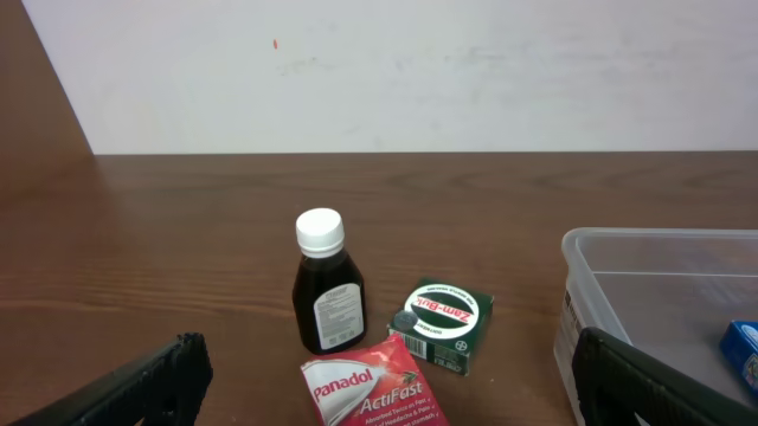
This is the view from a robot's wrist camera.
Q1. Figure out whether the green Zam-Buk box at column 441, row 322 lies left or right of the hand.
A1. Right.

Q2. L/R offset to the white cap from the tips?
A2. 1.5 inches left.

Q3. would 10 inches of forward travel leave the gripper short of the white cap
A3. No.

Q4. What's the forward offset of the green Zam-Buk box from the fingertips along the tool axis?
A4. Roughly 5.8 inches.

